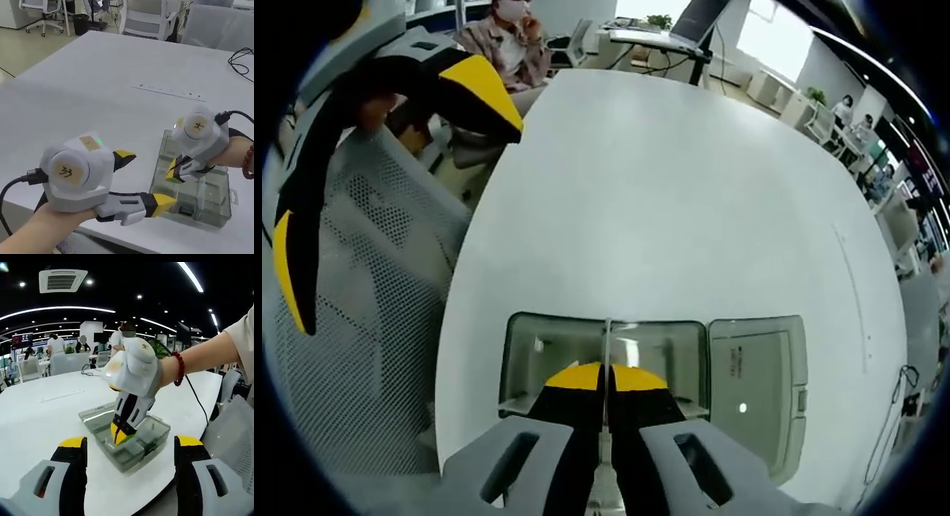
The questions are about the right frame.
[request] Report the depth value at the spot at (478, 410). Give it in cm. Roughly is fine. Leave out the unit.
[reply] 12
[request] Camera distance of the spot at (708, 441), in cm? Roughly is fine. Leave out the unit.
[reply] 5
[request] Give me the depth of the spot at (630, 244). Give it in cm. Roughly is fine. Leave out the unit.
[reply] 20
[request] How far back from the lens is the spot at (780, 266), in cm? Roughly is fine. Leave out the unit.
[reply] 21
